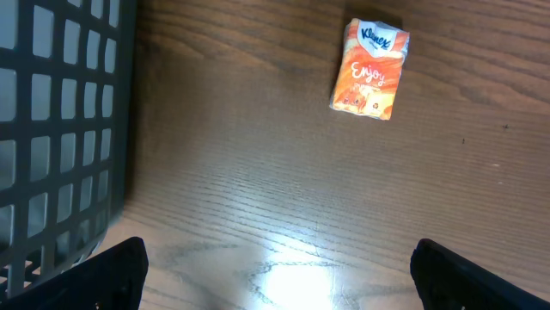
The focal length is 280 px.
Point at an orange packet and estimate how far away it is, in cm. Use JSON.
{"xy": [375, 41], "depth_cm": 22.7}
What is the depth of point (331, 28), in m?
0.26
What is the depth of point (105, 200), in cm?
24.6
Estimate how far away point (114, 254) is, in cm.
8.1
